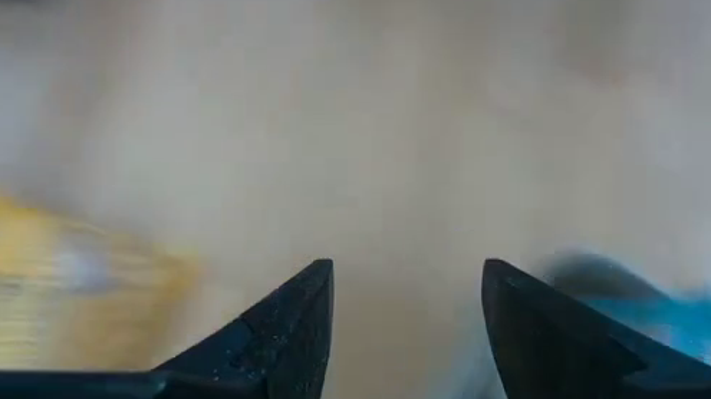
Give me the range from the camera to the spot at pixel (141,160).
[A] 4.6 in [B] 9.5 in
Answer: B
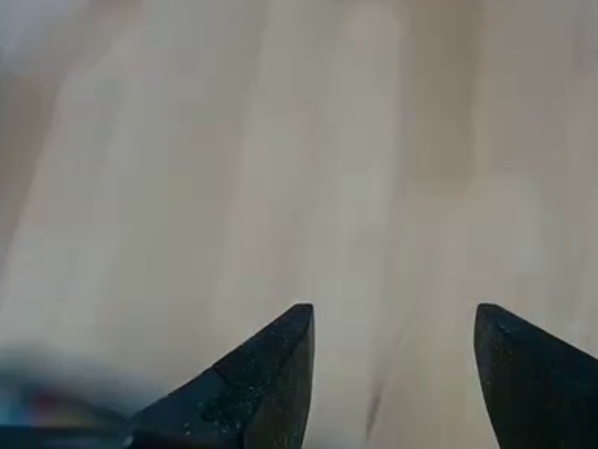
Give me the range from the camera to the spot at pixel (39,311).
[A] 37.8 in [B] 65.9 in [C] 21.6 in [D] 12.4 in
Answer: D
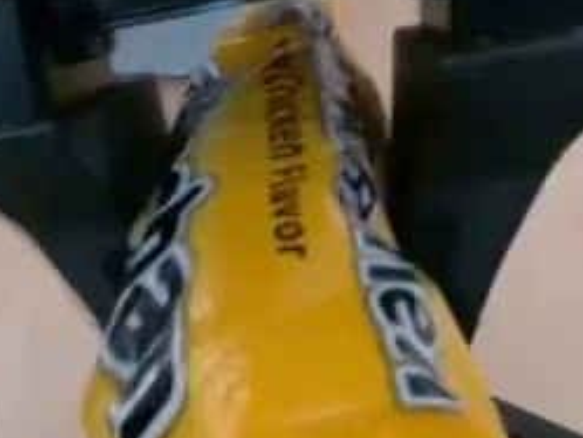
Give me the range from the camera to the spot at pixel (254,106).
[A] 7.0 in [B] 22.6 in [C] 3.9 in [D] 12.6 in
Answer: C
